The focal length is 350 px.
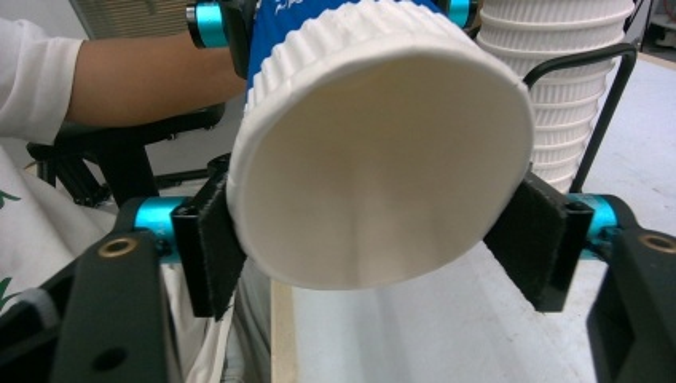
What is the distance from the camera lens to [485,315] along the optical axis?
0.206m

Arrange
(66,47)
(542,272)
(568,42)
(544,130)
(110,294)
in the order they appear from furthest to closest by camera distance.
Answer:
(66,47) → (544,130) → (568,42) → (542,272) → (110,294)

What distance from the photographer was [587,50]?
181 millimetres

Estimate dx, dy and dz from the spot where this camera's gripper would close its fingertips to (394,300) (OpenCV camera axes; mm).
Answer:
(27, 64, 109)

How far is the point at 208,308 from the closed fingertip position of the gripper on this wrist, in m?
0.055

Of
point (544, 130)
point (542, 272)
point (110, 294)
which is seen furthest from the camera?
point (544, 130)

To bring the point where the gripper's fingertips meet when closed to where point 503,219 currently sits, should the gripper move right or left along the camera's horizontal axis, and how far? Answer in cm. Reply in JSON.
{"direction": "right", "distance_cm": 3.7}

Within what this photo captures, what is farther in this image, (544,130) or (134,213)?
(544,130)

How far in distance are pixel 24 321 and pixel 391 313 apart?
18.5 centimetres

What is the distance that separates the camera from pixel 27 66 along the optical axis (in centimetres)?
31.1

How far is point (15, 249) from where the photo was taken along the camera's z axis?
9.22 inches

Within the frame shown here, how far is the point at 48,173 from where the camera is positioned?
44.5 cm

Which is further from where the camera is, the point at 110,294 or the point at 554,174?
the point at 554,174

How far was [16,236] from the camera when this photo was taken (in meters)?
0.238

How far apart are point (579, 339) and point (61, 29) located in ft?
9.779

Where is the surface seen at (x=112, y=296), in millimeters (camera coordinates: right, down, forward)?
(-36, 17, 55)

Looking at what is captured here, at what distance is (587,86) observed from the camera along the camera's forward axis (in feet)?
0.640

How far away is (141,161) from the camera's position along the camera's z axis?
1.485 ft

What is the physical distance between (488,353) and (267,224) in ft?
0.536

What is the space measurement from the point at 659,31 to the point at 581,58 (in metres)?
3.030

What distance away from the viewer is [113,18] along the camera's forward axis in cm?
229.0

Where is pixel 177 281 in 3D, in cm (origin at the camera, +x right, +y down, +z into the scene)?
(-13.4, 7.6, 28.9)

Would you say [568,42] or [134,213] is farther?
[568,42]

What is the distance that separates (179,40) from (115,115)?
0.110 meters

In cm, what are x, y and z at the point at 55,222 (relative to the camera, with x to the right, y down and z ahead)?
(-22.4, 2.5, 27.2)

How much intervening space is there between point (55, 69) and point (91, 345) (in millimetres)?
389

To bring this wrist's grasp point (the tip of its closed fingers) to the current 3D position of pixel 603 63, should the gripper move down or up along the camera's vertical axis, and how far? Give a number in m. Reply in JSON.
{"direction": "up", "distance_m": 0.076}
